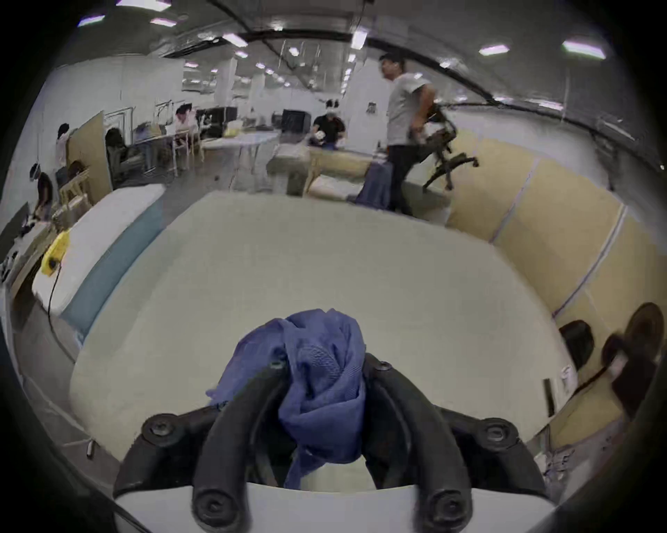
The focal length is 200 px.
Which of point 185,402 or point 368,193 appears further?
point 368,193

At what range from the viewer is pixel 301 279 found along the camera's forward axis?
22.80 inches

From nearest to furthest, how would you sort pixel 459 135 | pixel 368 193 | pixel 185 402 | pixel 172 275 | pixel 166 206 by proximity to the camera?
1. pixel 185 402
2. pixel 172 275
3. pixel 368 193
4. pixel 166 206
5. pixel 459 135

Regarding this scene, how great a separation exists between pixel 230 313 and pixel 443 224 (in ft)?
7.803

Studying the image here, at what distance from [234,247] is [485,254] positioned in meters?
1.380

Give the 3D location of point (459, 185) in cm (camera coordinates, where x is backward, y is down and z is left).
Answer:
(-212.6, -108.1, -165.4)

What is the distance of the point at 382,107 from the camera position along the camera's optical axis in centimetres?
470.1

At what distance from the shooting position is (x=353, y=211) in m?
1.010

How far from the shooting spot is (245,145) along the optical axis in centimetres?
107.7

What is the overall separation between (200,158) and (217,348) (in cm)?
441.2

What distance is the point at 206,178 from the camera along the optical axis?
246.8 cm

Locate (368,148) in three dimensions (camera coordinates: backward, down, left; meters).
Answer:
(-5.645, -3.888, -1.126)

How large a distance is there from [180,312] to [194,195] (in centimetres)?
230.2

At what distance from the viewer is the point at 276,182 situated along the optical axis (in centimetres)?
199.8

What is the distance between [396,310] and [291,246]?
409mm

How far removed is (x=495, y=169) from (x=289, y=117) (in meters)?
7.633

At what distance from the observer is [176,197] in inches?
74.06

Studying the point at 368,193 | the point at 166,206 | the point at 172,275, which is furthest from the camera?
the point at 166,206

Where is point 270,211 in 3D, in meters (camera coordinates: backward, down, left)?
(-0.847, -0.256, 0.285)

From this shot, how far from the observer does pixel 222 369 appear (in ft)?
1.114

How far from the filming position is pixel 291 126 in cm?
649.1

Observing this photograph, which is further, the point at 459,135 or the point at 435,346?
the point at 459,135

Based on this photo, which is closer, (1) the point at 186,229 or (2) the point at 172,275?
(2) the point at 172,275
